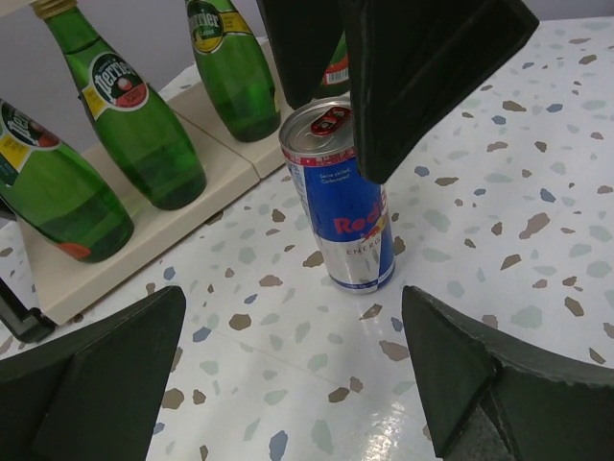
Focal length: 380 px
How far from the camera would you say the can seen at (341, 206) is? Report lengths in cm. Round it. 21 cm
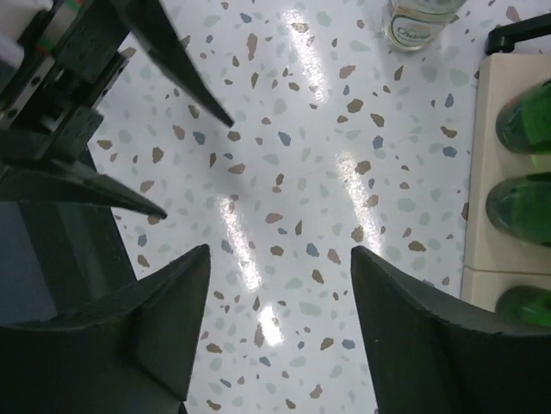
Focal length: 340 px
How far from the camera would you say pixel (175, 115) is? Report lengths in cm. Round it. 41 cm
